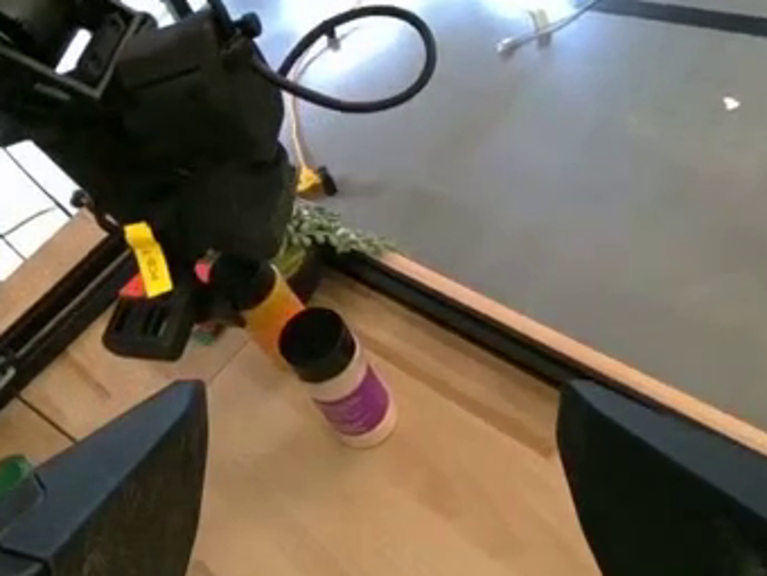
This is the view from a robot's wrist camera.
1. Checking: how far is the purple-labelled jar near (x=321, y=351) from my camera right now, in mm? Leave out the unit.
471
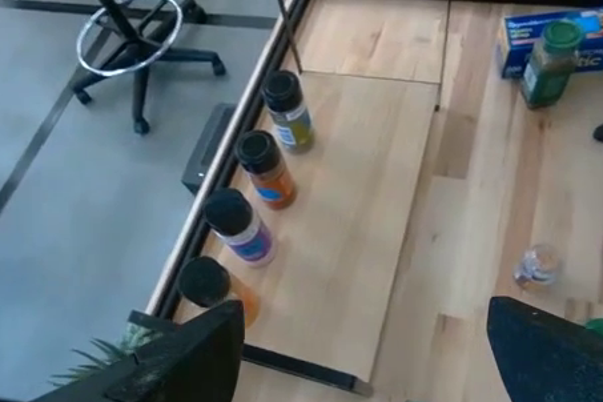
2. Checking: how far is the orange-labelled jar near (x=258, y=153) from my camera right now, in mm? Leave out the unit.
444
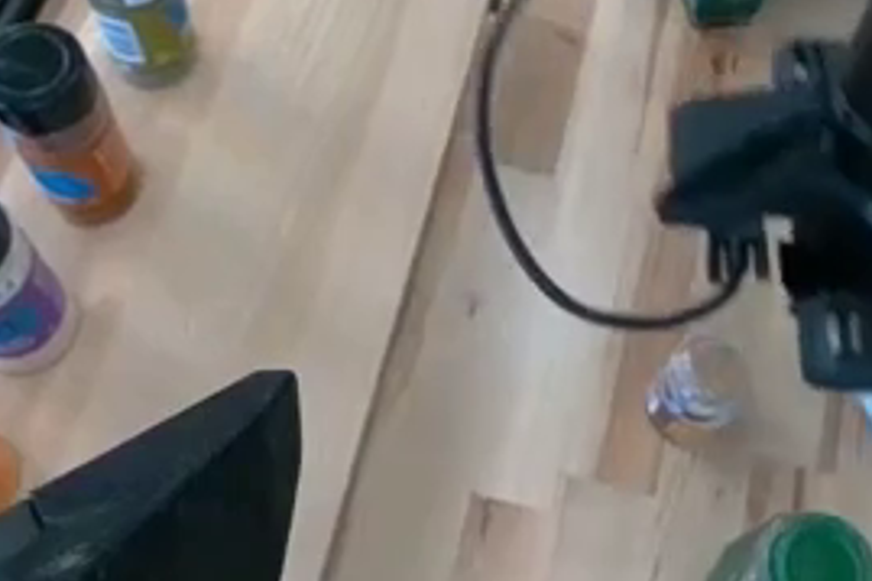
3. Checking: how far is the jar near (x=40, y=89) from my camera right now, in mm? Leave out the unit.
421
